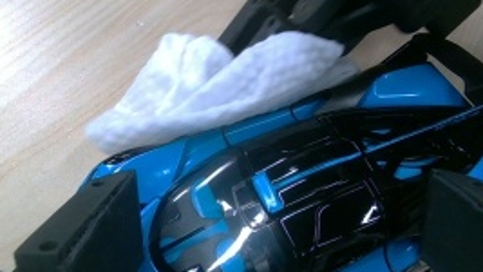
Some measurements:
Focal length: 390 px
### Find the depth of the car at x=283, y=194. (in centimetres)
9.9

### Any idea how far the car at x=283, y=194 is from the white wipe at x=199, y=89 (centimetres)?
3.9

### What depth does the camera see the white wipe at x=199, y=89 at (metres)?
0.112

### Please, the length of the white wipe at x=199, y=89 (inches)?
2.6

